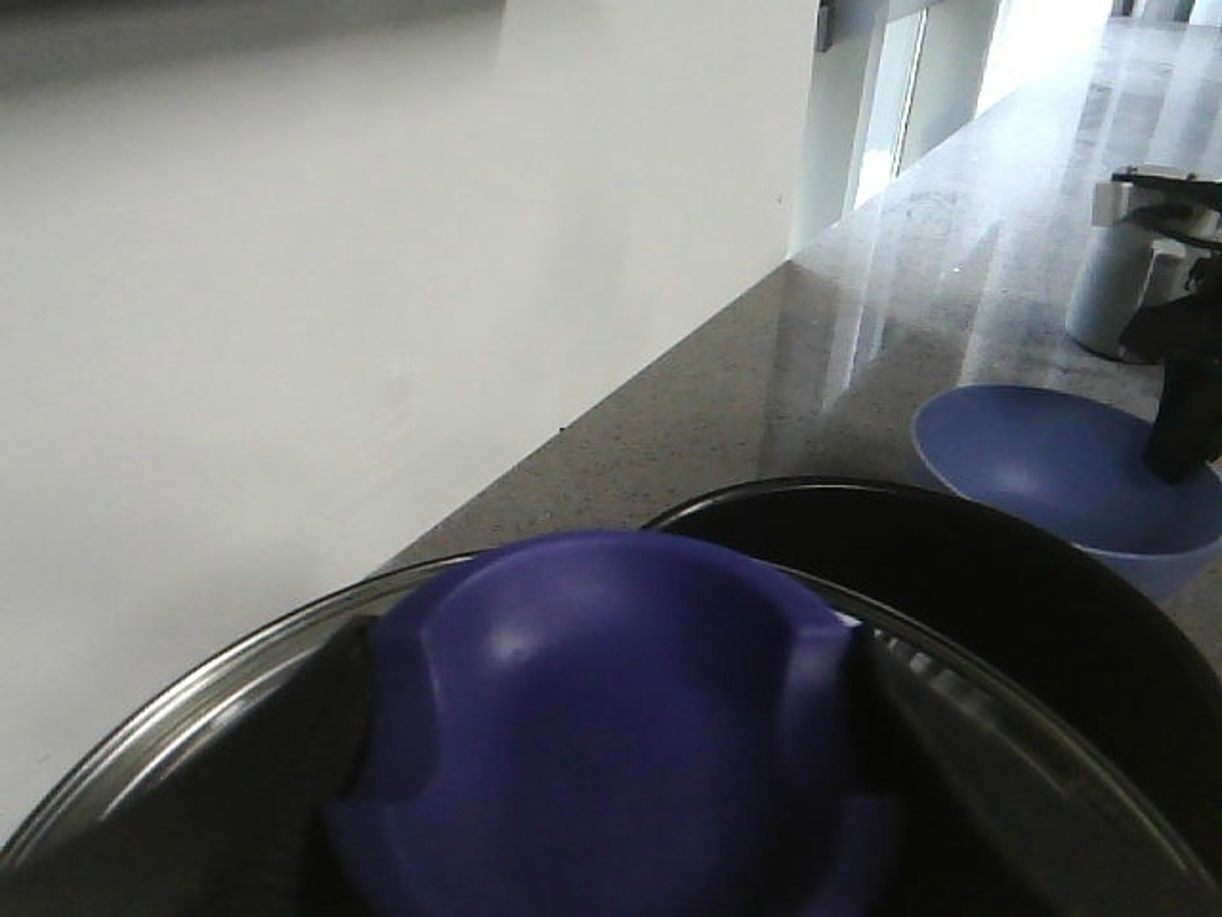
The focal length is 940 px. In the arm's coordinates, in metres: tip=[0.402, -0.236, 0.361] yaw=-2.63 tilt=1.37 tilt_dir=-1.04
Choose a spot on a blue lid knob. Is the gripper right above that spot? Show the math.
Blue lid knob: at (602, 736)
Spot straight below the gripper: (608, 687)
Offset right in the picture ≈ 0.000 m
Offset up in the picture ≈ -0.017 m
Picture right, in the arm's axes = (cos(yaw), sin(yaw)) = (cos(-2.63), sin(-2.63)) = (-0.872, -0.490)
Picture up, in the arm's axes = (-sin(yaw), cos(yaw)) = (0.490, -0.872)
Move = offset right * picture right + offset up * picture up = 0.000 * (-0.872, -0.490) + (-0.017) * (0.490, -0.872) = (-0.008, 0.015) m
New position = tip + move = (0.402, -0.236) + (-0.008, 0.015) = (0.394, -0.221) m
Length of the move = sqrt((-0.008)^2 + 0.015^2) = 0.017 m
Lined up (within 0.02 m)? 0.017 < 0.02, so yes
